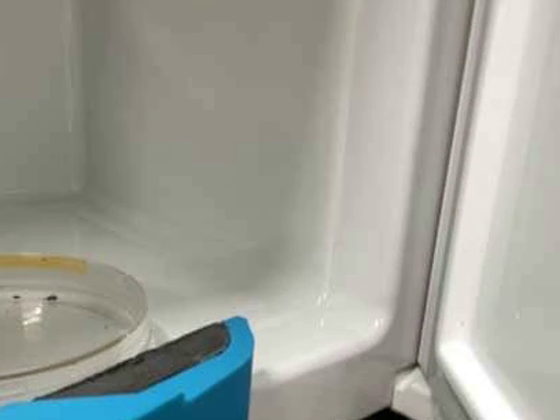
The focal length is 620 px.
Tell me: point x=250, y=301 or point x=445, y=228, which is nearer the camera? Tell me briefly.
It's point x=445, y=228.
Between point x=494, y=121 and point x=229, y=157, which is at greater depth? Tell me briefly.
Point x=229, y=157.
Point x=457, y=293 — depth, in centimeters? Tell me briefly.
I'd say 20.2 centimetres.
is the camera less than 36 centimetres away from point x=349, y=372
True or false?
True.
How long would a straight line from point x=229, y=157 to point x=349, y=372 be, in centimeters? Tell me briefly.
It's about 11.7 centimetres.
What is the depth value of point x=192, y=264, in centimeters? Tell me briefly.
Estimated at 30.3 centimetres.
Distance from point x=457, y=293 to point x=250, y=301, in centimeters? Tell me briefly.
Roughly 8.8 centimetres.
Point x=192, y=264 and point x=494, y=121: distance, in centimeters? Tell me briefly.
They're about 16.3 centimetres apart.
